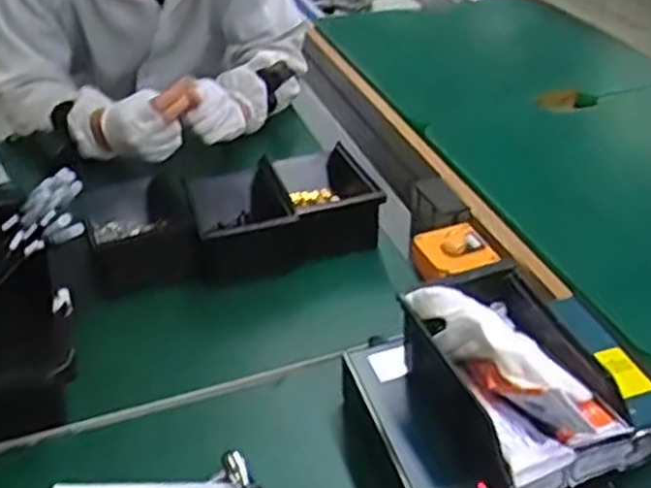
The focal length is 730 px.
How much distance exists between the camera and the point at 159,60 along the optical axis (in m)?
1.11

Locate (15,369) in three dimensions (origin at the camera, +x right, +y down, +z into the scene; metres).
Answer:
(-0.260, 0.104, 0.629)

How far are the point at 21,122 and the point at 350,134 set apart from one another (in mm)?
501

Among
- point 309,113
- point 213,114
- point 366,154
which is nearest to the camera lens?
point 213,114

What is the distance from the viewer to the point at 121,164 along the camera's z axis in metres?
1.10

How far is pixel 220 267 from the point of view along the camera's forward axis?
81.5 centimetres

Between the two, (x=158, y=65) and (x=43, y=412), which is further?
(x=158, y=65)

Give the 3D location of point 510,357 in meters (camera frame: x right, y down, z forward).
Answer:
(0.130, 0.080, 0.516)

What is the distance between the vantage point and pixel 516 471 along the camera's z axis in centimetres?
47.0

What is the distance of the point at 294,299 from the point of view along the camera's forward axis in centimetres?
81.3

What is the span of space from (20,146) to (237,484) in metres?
0.61

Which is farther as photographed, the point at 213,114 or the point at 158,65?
the point at 158,65

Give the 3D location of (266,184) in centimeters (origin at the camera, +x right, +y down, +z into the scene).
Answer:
(-6.8, -6.9, 84.5)

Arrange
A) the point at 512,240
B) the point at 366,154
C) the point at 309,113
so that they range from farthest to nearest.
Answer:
the point at 309,113 > the point at 366,154 > the point at 512,240

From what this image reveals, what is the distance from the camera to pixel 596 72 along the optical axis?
1.41m

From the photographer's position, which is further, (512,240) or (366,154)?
(366,154)

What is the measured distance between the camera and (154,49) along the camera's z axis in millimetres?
1100

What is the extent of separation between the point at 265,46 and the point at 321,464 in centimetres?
72.4

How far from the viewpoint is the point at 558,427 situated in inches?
19.47

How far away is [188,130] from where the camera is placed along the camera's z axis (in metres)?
0.94

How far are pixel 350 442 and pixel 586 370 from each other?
208 millimetres

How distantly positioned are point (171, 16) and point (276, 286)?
1.612 ft

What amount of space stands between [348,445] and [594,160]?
44.00 inches
